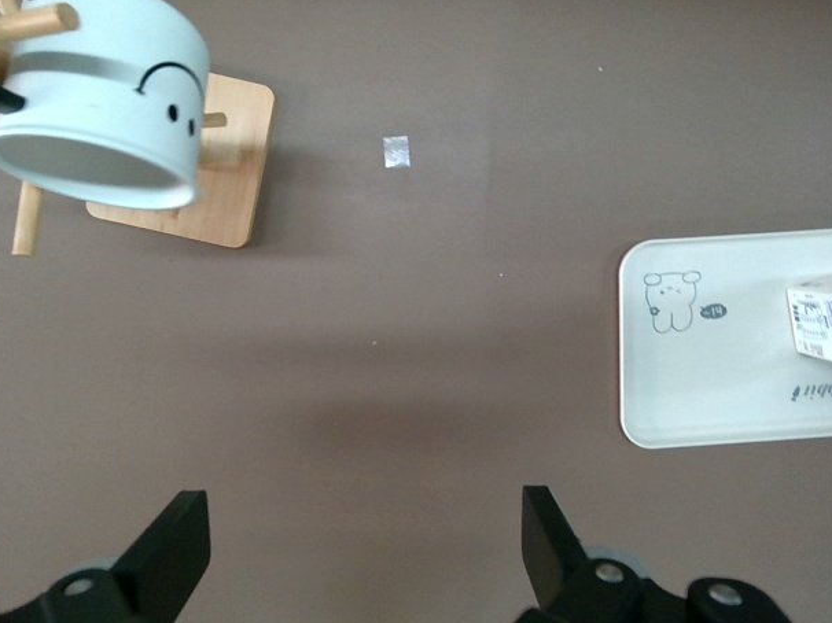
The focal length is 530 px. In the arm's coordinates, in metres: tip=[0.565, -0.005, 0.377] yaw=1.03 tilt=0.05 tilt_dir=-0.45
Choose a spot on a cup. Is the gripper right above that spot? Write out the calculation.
Cup: pixel (100, 102)
Going straight down, the gripper lands at: (390, 310)
Gap right in the picture ~ -0.114 m
Gap up in the picture ~ 0.139 m
Picture right, in the arm's axes = (cos(yaw), sin(yaw)) = (cos(1.03), sin(1.03)) = (0.515, 0.857)
Picture up, in the arm's axes = (-sin(yaw), cos(yaw)) = (-0.857, 0.515)
Move = gap right * picture right + gap up * picture up = -0.114 * (0.515, 0.857) + 0.139 * (-0.857, 0.515) = (-0.178, -0.026) m
New position = tip + move = (0.565, -0.005) + (-0.178, -0.026) = (0.387, -0.031) m
Distance to move = sqrt((-0.178)**2 + (-0.026)**2) = 0.180 m
Lined up (within 0.02 m)? 0.180 >= 0.02, so no
